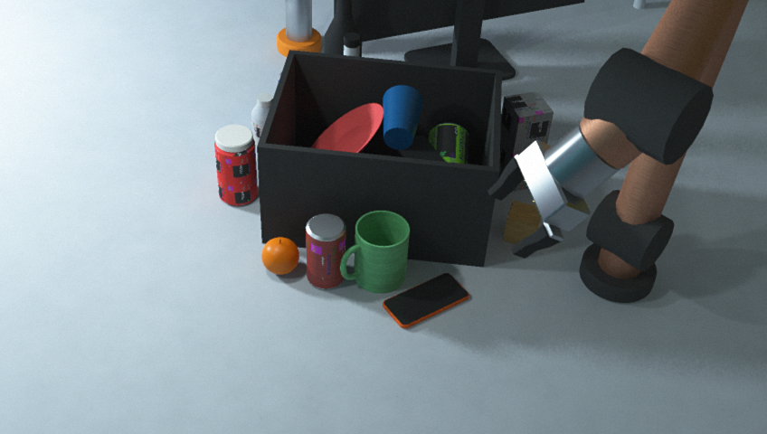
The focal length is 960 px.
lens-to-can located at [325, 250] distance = 1.6 metres
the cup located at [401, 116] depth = 1.7 metres
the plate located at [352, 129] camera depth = 1.8 metres
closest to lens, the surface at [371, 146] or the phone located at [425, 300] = the phone located at [425, 300]
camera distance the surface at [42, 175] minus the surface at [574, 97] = -0.3 metres
